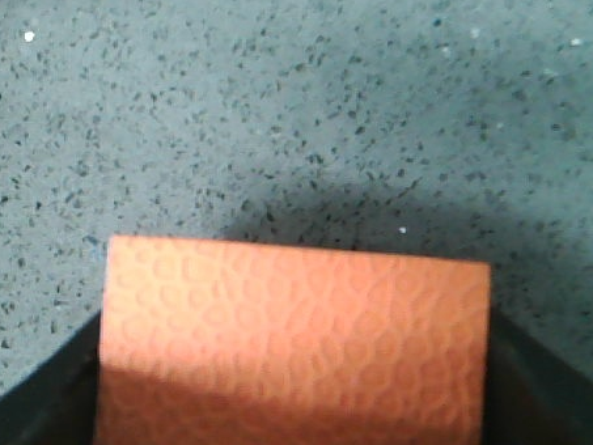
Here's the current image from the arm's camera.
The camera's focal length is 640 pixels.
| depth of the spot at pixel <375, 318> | 3.4 inches. |
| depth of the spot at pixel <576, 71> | 7.0 inches. |
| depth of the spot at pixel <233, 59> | 7.3 inches. |
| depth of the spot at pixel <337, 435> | 3.4 inches. |
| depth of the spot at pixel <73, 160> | 7.3 inches. |
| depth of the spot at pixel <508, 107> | 7.0 inches. |
